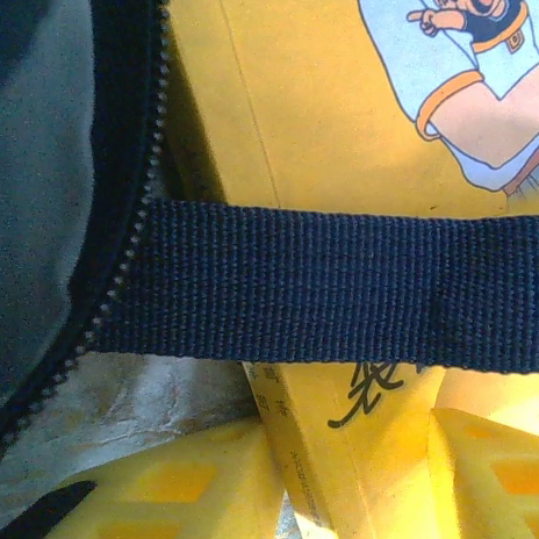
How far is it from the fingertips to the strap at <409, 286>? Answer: 0.038 m
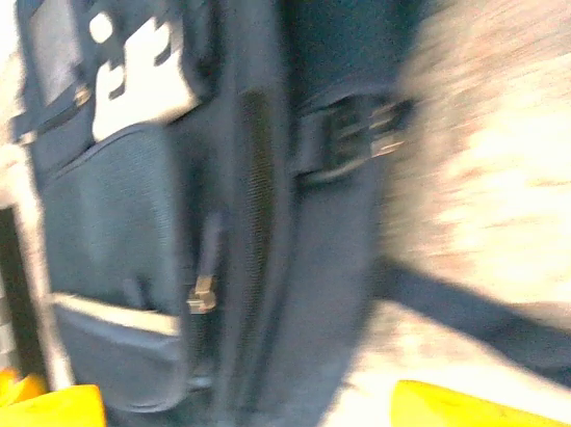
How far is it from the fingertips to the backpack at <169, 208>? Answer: 0.147 m
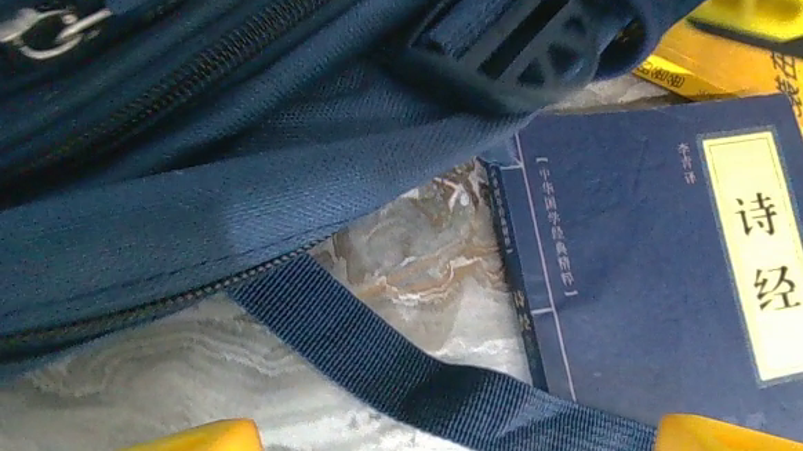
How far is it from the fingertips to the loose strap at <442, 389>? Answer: 0.069 m
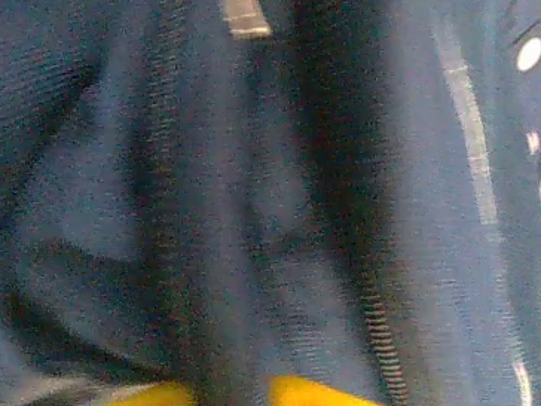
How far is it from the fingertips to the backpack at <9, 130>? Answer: 0.056 m
